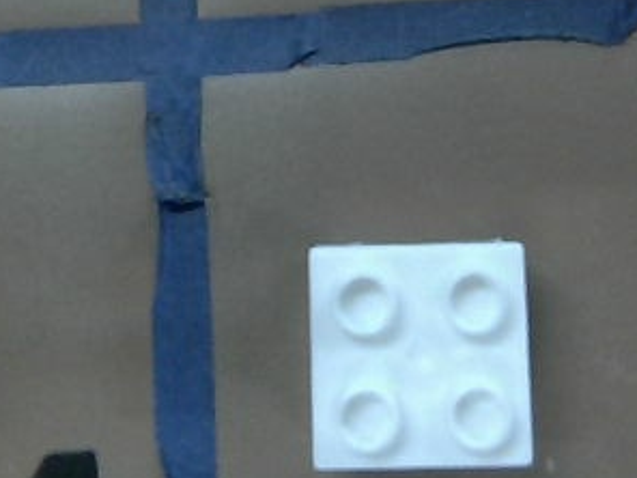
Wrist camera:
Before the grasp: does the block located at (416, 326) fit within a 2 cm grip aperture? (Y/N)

N

